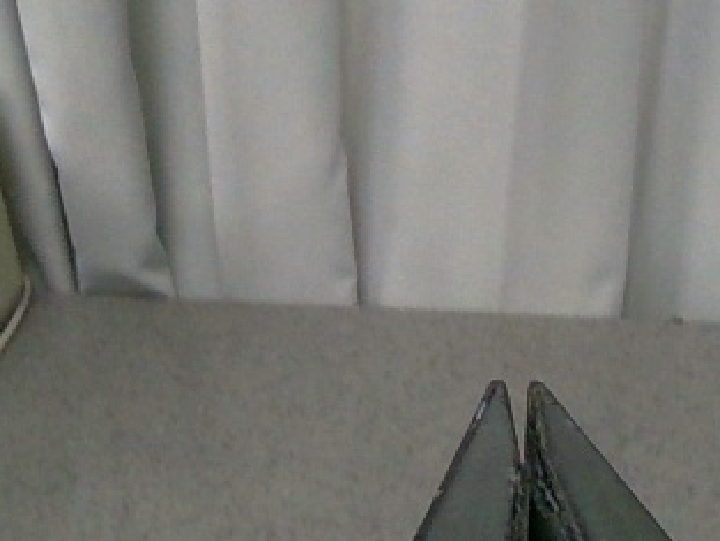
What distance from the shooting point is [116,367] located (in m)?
0.629

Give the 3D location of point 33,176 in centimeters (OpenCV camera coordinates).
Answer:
(-22.8, -6.7, 65.2)

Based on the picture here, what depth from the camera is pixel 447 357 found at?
618 millimetres

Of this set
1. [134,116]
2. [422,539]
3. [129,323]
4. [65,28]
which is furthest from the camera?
[129,323]

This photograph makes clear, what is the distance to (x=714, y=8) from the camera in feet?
1.761

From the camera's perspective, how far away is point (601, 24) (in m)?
0.547

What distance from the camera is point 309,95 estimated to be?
0.585m

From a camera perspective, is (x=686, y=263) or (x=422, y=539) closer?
(x=422, y=539)

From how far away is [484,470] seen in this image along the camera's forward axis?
0.085 m

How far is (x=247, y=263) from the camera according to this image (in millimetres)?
669

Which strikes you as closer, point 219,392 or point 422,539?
point 422,539

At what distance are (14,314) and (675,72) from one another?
0.489m

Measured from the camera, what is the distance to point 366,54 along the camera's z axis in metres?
0.582

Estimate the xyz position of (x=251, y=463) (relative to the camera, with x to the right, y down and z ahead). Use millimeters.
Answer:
(-61, 110, 540)

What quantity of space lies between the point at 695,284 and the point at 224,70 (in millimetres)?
357

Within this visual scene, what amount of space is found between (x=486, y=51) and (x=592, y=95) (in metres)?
0.074

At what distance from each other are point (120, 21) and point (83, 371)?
0.759 feet

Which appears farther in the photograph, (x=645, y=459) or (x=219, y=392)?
(x=219, y=392)

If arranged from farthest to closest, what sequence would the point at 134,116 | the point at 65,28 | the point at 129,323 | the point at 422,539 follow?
the point at 129,323 > the point at 134,116 > the point at 65,28 > the point at 422,539

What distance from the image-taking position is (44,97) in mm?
599

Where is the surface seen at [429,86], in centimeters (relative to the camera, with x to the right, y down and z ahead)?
(4.5, -11.9, 58.1)

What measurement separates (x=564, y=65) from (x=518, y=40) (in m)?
0.034
